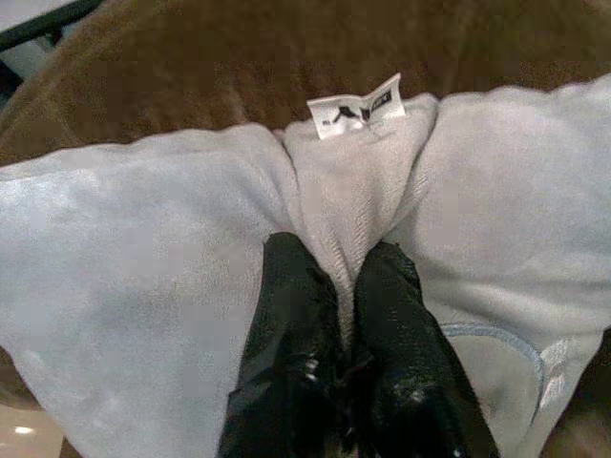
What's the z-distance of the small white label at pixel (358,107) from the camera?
13.7 centimetres
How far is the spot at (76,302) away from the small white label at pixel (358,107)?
11.0 centimetres
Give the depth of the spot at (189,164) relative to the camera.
11.7 centimetres
